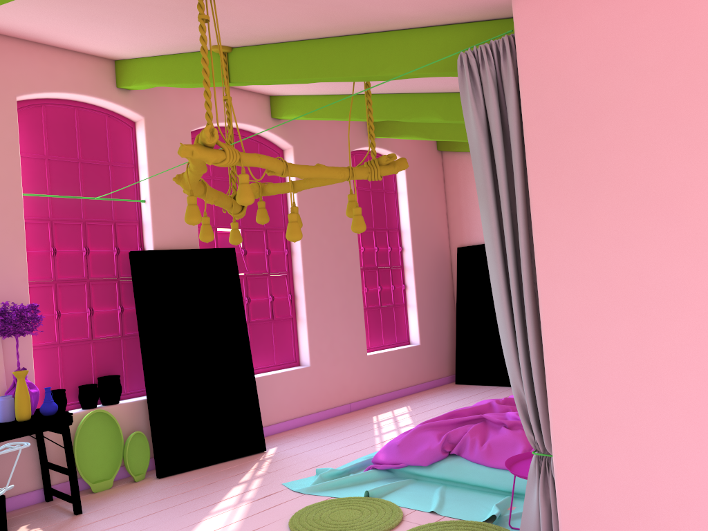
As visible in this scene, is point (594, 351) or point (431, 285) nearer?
point (594, 351)

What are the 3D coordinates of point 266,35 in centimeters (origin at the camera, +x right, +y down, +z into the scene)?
(-61, -166, 429)

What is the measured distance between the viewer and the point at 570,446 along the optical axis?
273cm

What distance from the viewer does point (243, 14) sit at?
12.4 feet

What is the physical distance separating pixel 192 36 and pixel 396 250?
5.52 metres

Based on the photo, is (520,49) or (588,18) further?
(520,49)

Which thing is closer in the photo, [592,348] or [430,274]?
[592,348]

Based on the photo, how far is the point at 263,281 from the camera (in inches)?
300

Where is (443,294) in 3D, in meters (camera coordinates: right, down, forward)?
(1.47, 0.37, 10.05)

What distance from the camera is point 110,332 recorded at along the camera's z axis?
20.2 ft

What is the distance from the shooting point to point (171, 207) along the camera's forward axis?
6.53 meters

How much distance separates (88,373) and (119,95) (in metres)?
2.78

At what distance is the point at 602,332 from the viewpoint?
2.61m

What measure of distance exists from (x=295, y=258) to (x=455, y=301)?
11.3ft

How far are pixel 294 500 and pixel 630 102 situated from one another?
149 inches

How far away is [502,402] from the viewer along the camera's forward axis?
5713 millimetres

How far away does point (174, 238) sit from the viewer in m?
6.52

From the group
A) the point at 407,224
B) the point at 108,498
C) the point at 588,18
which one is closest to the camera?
the point at 588,18

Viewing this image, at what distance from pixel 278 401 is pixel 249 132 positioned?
10.9 feet

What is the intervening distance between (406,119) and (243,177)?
10.6 feet

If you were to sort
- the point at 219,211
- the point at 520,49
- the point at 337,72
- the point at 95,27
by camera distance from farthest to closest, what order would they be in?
1. the point at 219,211
2. the point at 95,27
3. the point at 337,72
4. the point at 520,49

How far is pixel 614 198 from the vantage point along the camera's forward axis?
256cm

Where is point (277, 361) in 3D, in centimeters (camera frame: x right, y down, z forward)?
(-96, 111, 769)
